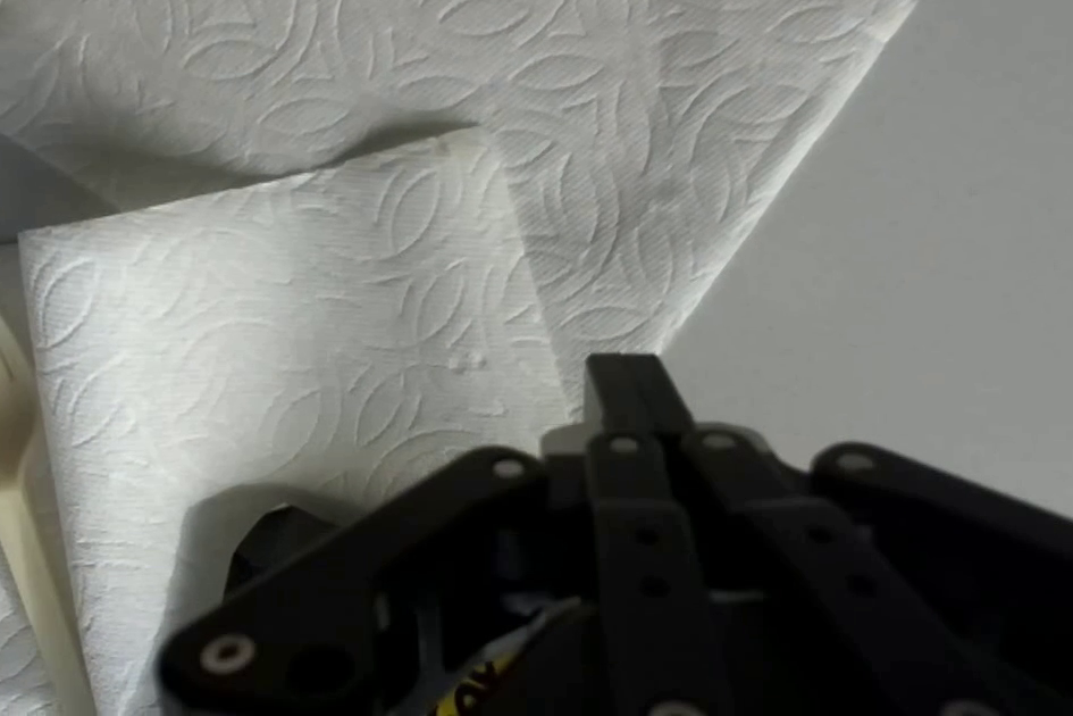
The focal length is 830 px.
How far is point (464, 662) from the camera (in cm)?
11.4
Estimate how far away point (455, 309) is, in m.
0.25
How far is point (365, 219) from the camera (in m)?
0.25
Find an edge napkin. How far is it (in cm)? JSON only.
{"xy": [426, 58], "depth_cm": 24.3}
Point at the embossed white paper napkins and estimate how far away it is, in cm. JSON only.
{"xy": [291, 317], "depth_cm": 24.9}
